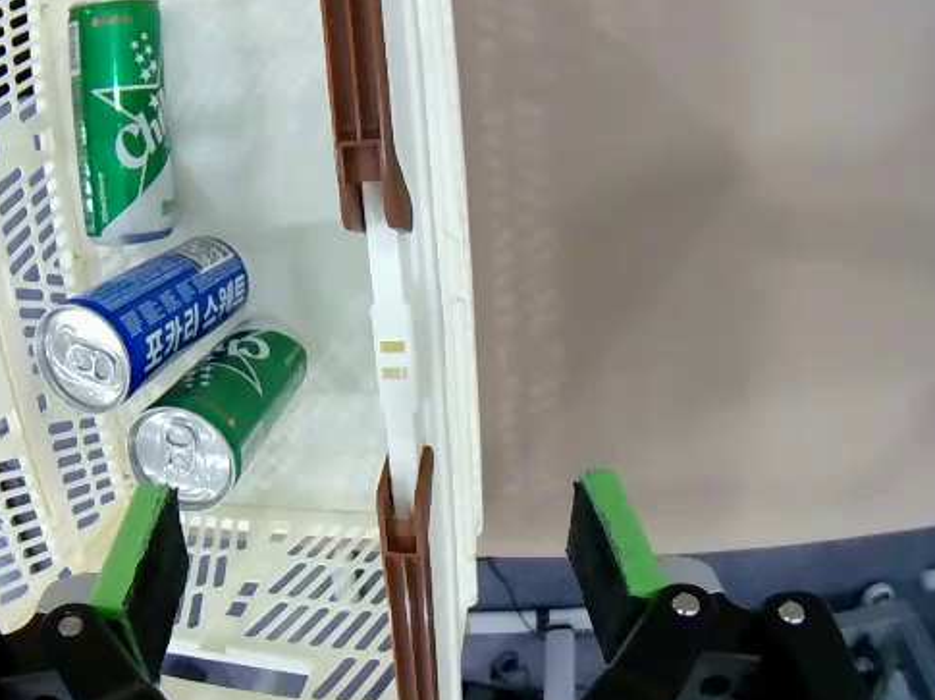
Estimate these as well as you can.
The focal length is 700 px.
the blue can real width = 4.9cm
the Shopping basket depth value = 15.4cm
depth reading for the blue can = 29.6cm
